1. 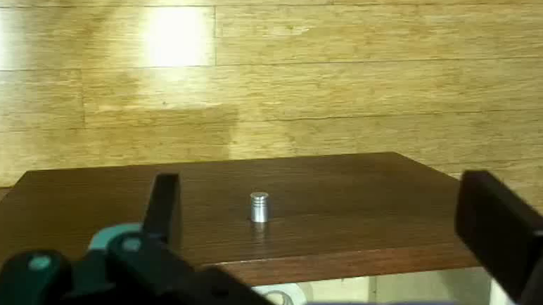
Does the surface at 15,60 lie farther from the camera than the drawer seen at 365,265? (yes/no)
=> yes
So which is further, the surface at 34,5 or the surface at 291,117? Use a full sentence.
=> When the surface at 34,5 and the surface at 291,117 are compared by camera distance, the farther is the surface at 291,117.
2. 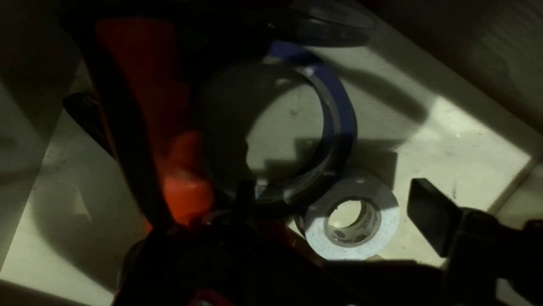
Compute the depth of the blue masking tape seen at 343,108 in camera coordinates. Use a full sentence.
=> The blue masking tape seen at 343,108 has a depth from the camera of 160 mm.
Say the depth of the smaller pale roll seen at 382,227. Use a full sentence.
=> Measured from the camera, the smaller pale roll seen at 382,227 is 191 mm away.
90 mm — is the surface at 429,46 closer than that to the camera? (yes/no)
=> no
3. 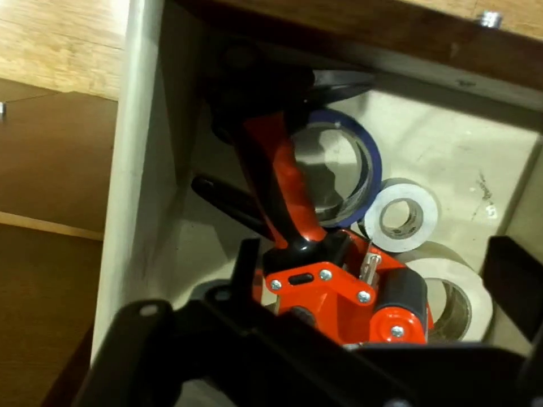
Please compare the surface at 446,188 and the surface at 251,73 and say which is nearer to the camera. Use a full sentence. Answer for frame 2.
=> Of the surface at 446,188 and the surface at 251,73, the shallower in depth is the surface at 251,73.
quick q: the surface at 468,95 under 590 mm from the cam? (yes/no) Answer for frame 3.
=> yes
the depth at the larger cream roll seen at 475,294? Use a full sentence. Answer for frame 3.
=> The larger cream roll seen at 475,294 has a depth from the camera of 338 mm.
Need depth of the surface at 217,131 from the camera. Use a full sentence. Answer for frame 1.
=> The distance between the lens and the surface at 217,131 is 1218 mm.
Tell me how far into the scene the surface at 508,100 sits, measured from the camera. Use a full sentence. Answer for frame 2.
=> The camera is separated from the surface at 508,100 by 177 mm.
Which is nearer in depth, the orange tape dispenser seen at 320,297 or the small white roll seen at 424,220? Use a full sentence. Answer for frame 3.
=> Looking at the orange tape dispenser seen at 320,297 and the small white roll seen at 424,220, the camera sits closer to the orange tape dispenser.
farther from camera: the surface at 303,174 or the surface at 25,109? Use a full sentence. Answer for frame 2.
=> When the surface at 303,174 and the surface at 25,109 are compared by camera distance, the farther is the surface at 303,174.
